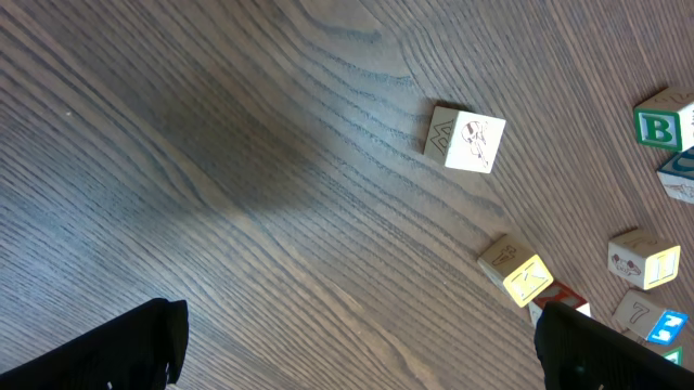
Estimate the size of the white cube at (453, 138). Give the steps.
Real size ~ 3.8 cm
Opposite edges: (429, 133), (498, 148)
Size in the image = sqrt((498 - 429)**2 + (148 - 133)**2) = 71 px
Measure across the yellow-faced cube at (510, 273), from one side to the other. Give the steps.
Real size ~ 3.1 cm
Opposite edges: (498, 286), (533, 252)
Size in the image = sqrt((533 - 498)**2 + (286 - 252)**2) = 49 px
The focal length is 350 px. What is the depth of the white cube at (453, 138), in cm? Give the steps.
Depth = focal length * real size / size in the image = 350 * 3.8 / 71 = 18.7 cm
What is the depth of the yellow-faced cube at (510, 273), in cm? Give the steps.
Depth = focal length * real size / size in the image = 350 * 3.1 / 49 = 22.1 cm
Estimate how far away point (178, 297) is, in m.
0.21
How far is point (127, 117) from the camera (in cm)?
17.5
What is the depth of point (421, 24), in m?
0.19
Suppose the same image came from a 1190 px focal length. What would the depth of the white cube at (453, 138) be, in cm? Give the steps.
Depth = focal length * real size / size in the image = 1190 * 3.8 / 71 = 63.7 cm
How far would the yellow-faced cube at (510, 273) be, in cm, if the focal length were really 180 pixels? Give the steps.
Depth = focal length * real size / size in the image = 180 * 3.1 / 49 = 11.4 cm
